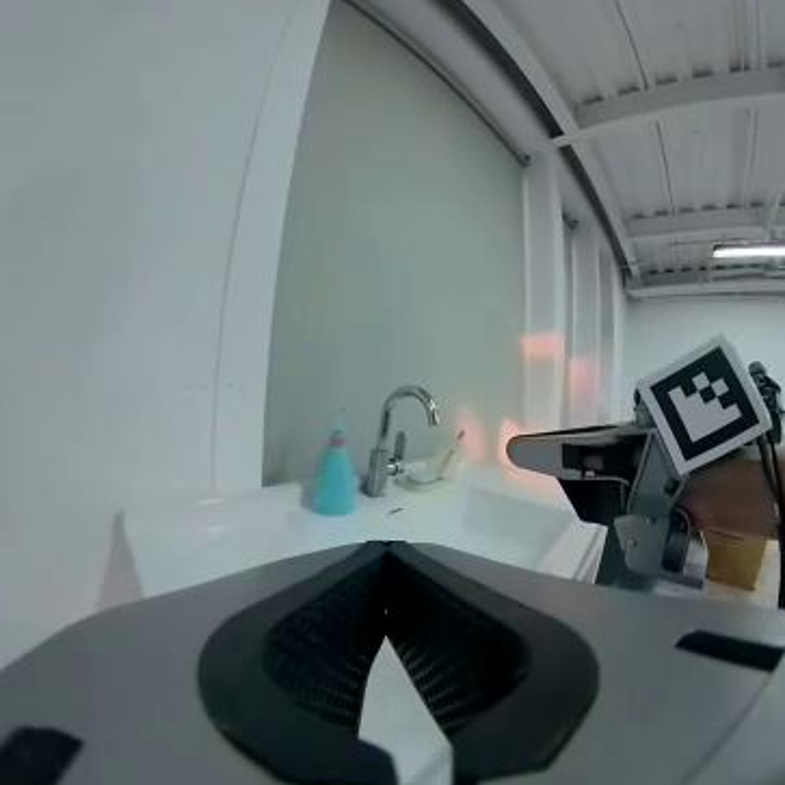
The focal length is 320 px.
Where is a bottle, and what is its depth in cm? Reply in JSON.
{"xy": [334, 474], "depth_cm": 59.8}
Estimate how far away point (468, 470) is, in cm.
103.7
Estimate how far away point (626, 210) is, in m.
2.881
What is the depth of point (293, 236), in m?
0.788
